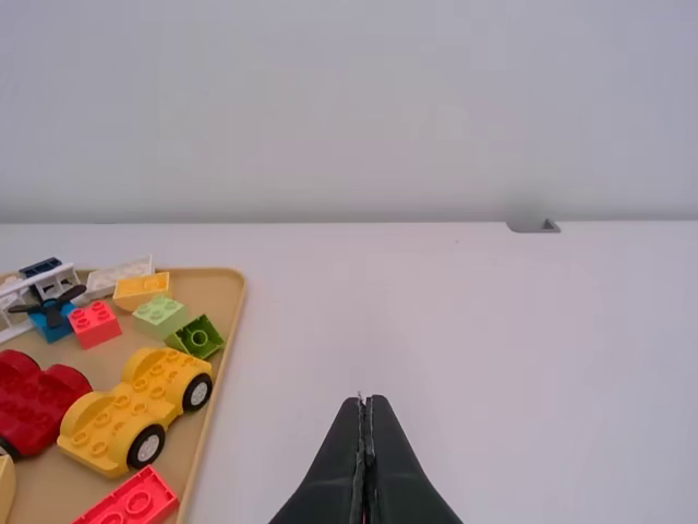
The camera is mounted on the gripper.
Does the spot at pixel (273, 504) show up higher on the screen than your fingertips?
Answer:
No.
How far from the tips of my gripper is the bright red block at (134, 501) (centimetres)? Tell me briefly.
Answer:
Estimated at 23 centimetres.
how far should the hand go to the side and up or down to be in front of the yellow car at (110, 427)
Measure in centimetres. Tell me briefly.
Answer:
That's 16 centimetres left and 14 centimetres down.
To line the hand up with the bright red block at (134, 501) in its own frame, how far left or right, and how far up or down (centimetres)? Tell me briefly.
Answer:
It's 13 centimetres left and 16 centimetres down.
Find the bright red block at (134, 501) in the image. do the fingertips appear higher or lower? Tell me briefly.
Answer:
In the image, the fingertips appear higher than the bright red block at (134, 501).
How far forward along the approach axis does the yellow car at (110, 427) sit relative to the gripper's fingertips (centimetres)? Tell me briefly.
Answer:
13 centimetres along the approach axis.
